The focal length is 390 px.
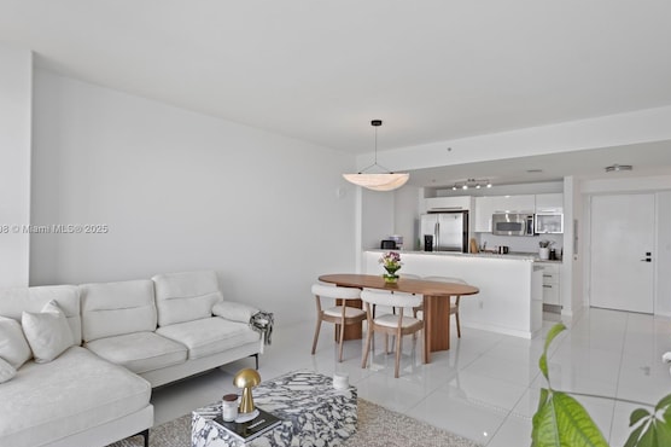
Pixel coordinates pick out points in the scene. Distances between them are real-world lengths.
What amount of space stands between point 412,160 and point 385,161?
0.52 metres

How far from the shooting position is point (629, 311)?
6.70 meters

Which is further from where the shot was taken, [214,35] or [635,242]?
[635,242]

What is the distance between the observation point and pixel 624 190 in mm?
6649

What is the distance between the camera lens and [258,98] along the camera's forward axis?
3.92 meters

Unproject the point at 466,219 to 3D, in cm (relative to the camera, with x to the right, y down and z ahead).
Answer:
(256, -8, 767)

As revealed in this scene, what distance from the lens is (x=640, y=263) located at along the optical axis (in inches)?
261

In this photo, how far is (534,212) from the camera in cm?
714

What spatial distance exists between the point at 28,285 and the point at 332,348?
2.90m

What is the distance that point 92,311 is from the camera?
127 inches

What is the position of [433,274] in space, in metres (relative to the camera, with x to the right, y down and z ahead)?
(1.54, 0.81, 6.16)

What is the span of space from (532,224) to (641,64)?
4529 millimetres

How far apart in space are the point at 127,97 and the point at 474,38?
10.5ft

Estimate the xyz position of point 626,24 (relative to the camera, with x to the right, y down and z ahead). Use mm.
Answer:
(1796, -1223, 2433)

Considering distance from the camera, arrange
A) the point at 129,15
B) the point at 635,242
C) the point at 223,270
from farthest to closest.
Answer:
the point at 635,242 → the point at 223,270 → the point at 129,15

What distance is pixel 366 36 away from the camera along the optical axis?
266 cm

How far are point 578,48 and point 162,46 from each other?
2950mm

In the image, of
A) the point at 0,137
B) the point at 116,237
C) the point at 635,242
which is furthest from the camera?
the point at 635,242

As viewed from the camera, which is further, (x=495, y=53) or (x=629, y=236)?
(x=629, y=236)

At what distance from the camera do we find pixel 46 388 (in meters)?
2.17

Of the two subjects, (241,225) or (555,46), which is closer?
(555,46)

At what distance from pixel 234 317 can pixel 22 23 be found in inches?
108

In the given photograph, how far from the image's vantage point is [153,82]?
3.58m
